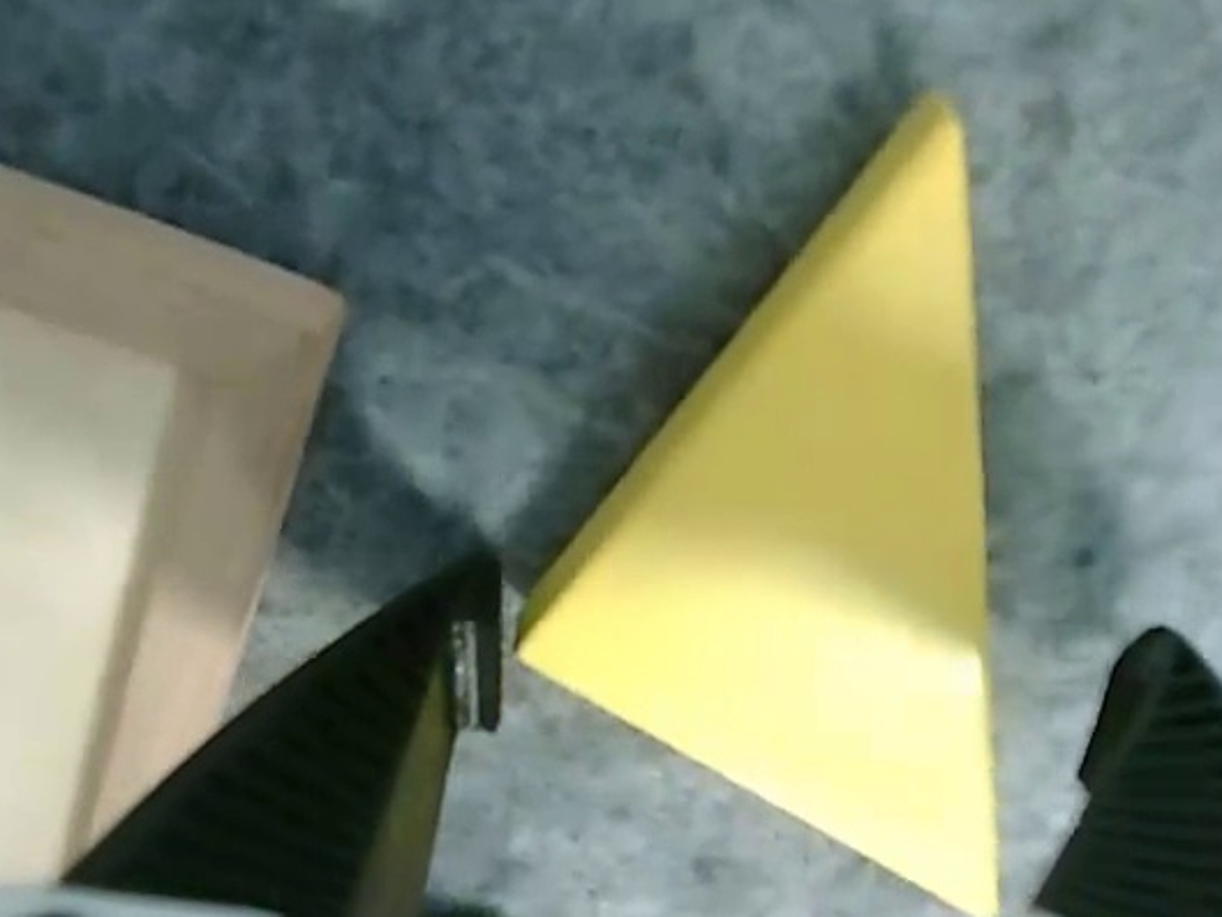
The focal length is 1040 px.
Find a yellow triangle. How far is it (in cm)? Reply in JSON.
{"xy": [765, 601], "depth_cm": 10.8}
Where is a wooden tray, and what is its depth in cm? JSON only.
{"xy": [58, 393], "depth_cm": 10.5}
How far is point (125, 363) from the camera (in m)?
0.103
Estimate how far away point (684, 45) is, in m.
0.092
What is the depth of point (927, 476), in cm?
10.0
